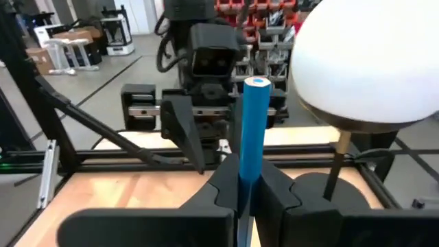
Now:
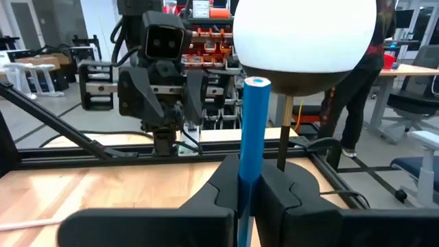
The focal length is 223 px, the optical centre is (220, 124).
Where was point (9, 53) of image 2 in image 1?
[47, 29]
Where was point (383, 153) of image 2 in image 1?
[430, 133]
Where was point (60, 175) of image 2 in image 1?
[116, 179]
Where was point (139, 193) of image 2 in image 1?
hidden
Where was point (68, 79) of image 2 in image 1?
[101, 52]
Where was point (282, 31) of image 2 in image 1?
[357, 77]
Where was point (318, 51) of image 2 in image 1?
[398, 100]
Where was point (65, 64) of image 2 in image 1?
[97, 37]
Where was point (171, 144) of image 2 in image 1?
[215, 153]
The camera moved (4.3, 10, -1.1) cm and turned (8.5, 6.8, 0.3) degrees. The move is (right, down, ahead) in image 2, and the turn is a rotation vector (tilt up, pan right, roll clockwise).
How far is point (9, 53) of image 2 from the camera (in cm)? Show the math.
In image 1: (47, 29)
Lens distortion: small
Without the rotation = (47, 29) rotated by (-8.5, -6.8, -0.3) degrees = (11, 59)
Parallax in y = 59 − 53 = 6 px, too small to triangulate
Depth ≈ 366.9 cm
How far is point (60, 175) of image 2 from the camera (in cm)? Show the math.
In image 1: (116, 179)
Lens distortion: small
Without the rotation = (116, 179) rotated by (-8.5, -6.8, -0.3) degrees = (75, 222)
Parallax in y = 222 − 175 = 47 px
Pixels from centre = 222 − 124 = 98 px
Depth = (focal length × move down − pixels from centre × move ahead) / parallax = (223 × 10 − 98 × (-1.1)) / 47 = (2230 − (-107.8)) / 47 = 2337.8 / 47 = 49.7 cm
